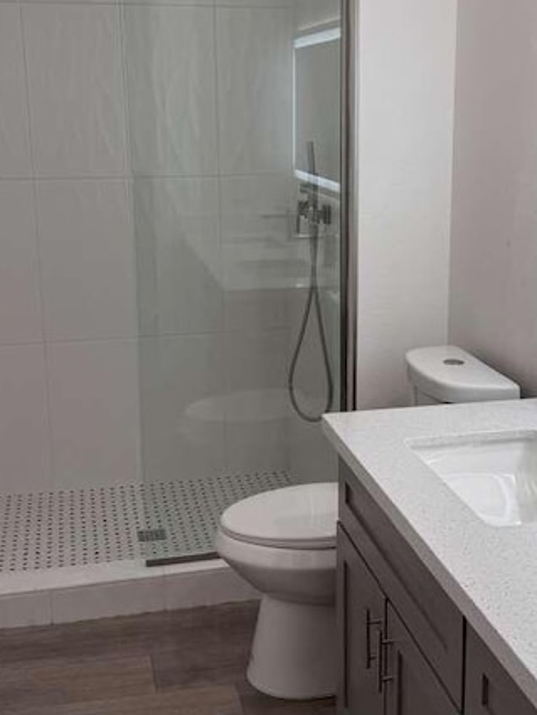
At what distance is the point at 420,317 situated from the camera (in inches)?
126

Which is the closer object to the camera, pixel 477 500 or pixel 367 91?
pixel 477 500

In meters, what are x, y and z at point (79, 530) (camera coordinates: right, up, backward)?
(-0.68, -0.63, -3.76)

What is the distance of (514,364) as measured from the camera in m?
2.73

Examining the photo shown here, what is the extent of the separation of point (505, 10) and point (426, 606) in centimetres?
163

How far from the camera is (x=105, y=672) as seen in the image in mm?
3072

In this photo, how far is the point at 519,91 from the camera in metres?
2.61

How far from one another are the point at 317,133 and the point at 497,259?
75 cm

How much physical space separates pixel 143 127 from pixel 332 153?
60 cm

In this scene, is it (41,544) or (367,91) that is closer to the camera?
(367,91)

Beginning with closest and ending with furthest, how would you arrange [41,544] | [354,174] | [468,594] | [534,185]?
[468,594] → [534,185] → [354,174] → [41,544]

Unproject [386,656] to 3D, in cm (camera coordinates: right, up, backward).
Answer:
(25, -62, -213)

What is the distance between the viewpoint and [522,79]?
102 inches

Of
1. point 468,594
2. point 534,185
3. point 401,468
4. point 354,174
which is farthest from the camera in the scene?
point 354,174

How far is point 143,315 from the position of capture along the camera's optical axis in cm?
338

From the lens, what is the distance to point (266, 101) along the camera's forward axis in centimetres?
319

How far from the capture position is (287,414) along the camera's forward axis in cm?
347

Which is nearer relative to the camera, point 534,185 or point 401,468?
point 401,468

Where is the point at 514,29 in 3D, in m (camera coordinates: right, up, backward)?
(0.65, 0.87, -2.62)

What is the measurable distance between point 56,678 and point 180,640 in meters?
0.40

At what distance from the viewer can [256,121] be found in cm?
320

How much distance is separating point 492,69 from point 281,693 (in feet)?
6.05

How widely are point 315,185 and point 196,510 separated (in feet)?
3.90
